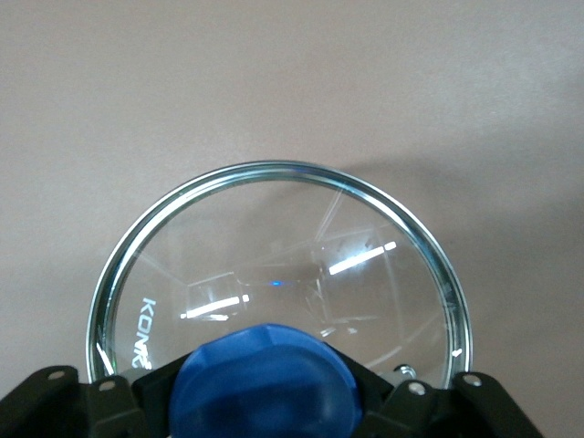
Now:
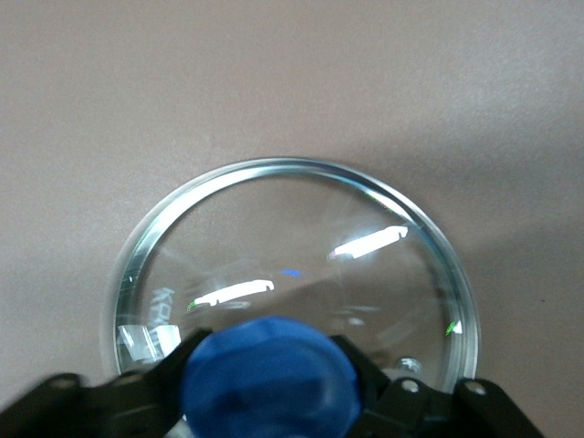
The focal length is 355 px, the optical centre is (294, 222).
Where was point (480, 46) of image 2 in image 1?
[417, 85]
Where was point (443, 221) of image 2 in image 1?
[391, 191]
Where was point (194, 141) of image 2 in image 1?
[239, 137]
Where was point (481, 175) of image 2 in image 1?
[415, 164]
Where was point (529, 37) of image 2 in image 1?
[445, 82]
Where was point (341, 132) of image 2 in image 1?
[331, 135]
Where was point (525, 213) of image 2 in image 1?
[441, 188]
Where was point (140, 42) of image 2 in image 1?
[207, 73]
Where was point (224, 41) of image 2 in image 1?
[261, 75]
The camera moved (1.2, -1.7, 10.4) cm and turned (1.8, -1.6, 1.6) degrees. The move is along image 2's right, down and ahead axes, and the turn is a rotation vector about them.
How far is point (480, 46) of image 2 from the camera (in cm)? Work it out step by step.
Same point in image 1: (417, 85)
Lens distortion: small
Without the rotation = (417, 85) rotated by (-1.8, 1.6, -1.6) degrees = (423, 93)
Parallax in x = 423 - 480 = -57 px
Pixels from centre = 423 - 294 = 129 px
Depth = (focal length * move right - pixels from centre * move ahead) / parallax = (355 * 1.2 - 129 * 10.4) / (-57) = (426 - 1341.6) / (-57) = -915.6 / (-57) = 16.1 cm
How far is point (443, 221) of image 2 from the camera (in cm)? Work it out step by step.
Same point in image 1: (391, 191)
Lens distortion: small
Without the rotation = (391, 191) rotated by (-1.8, 1.6, -1.6) degrees = (401, 199)
Parallax in x = 401 - 443 = -42 px
Pixels from centre = 401 - 294 = 107 px
Depth = (focal length * move right - pixels from centre * move ahead) / parallax = (355 * 1.2 - 107 * 10.4) / (-42) = (426 - 1112.8) / (-42) = -686.8 / (-42) = 16.4 cm
